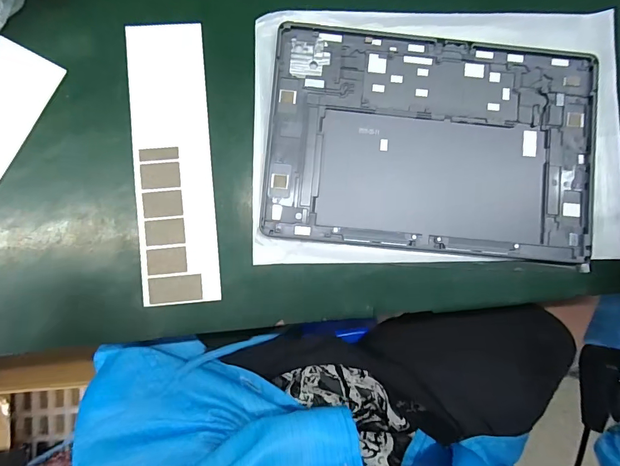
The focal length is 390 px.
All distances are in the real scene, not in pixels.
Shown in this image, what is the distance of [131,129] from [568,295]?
36.5cm

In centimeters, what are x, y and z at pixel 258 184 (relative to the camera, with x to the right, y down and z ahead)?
(-3.9, -3.7, 29.6)

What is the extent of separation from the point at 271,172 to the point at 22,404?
92.8 centimetres

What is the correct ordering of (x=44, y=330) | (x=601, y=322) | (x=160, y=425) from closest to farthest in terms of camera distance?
(x=44, y=330)
(x=160, y=425)
(x=601, y=322)

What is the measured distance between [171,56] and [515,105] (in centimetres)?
27.7

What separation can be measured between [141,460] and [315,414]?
0.544 ft

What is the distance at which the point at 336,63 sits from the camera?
30.5 centimetres

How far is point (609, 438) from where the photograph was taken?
32.8 cm

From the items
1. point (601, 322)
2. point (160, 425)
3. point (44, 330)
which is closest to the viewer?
point (44, 330)

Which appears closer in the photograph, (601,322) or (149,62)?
(149,62)

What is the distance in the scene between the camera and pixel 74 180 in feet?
0.97

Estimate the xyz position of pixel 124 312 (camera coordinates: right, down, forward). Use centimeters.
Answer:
(-13.9, 6.0, 29.1)

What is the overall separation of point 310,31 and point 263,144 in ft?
0.32

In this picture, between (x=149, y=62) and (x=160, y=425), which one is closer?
(x=149, y=62)

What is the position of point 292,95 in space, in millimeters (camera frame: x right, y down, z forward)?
(-14, -108, 303)

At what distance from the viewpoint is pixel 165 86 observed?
302 mm

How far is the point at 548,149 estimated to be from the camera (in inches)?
12.15

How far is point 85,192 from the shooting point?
11.66 inches

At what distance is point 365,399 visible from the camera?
0.38m

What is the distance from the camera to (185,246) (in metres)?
0.29

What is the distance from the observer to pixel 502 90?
31.1 centimetres

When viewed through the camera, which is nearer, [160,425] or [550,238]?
[550,238]

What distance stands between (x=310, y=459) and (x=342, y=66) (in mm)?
295
